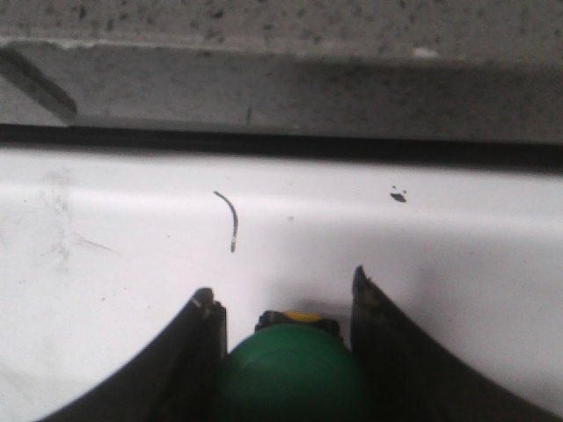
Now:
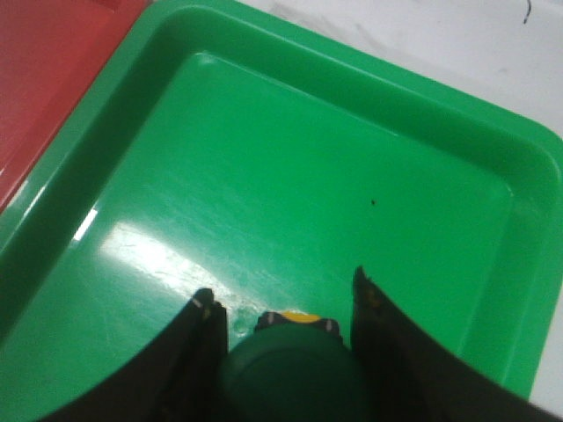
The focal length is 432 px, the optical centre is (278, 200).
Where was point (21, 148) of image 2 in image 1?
out of view
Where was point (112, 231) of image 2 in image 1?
out of view
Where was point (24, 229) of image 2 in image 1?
out of view
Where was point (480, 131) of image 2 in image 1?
out of view
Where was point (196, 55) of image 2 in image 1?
out of view
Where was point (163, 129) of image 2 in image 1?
out of view
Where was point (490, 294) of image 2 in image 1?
out of view
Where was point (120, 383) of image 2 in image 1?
on the gripper
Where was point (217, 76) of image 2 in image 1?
out of view
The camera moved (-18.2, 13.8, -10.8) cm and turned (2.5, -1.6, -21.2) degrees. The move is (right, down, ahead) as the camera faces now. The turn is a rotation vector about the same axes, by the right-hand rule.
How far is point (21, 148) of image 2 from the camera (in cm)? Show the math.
Match in image 1: out of view, so can't triangulate
Estimated depth ~ 22.8 cm
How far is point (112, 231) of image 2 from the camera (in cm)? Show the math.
Match in image 1: out of view, so can't triangulate
Estimated depth ~ 24.4 cm
